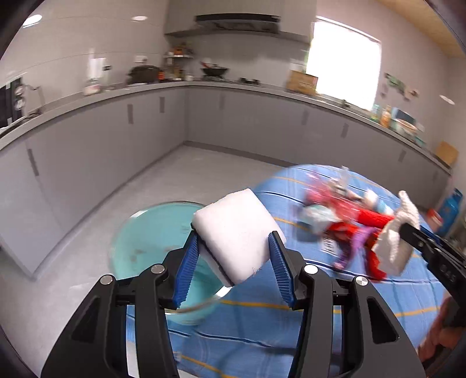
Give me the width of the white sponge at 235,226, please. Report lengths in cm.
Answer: It's about 5.6 centimeters across.
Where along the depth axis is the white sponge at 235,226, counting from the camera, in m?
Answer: Maybe 0.114 meters.
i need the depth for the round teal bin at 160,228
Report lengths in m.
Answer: It's about 0.354 meters away.
